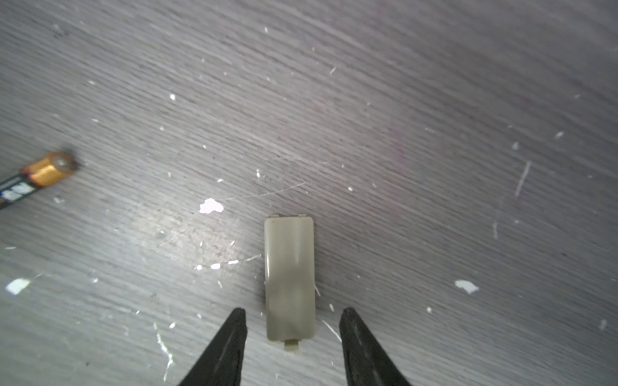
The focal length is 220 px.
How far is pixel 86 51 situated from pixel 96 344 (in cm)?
13.5

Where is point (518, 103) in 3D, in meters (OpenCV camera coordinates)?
(0.106, -0.041, 0.102)

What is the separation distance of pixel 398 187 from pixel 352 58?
0.060 meters

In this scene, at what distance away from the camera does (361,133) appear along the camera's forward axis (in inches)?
4.02

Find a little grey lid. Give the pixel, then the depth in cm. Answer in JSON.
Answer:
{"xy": [290, 277], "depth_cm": 10.5}

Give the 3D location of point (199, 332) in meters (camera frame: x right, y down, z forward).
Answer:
(-0.050, 0.067, 0.114)

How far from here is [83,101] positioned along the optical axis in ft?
0.321

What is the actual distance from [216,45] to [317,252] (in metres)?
0.101

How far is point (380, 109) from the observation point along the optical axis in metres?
0.101

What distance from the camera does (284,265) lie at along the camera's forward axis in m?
0.105

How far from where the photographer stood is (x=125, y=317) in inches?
4.41

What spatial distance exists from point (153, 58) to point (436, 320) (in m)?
0.184

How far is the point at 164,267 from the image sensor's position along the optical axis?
10.9cm

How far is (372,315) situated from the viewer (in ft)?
0.375

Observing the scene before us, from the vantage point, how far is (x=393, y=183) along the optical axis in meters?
0.106
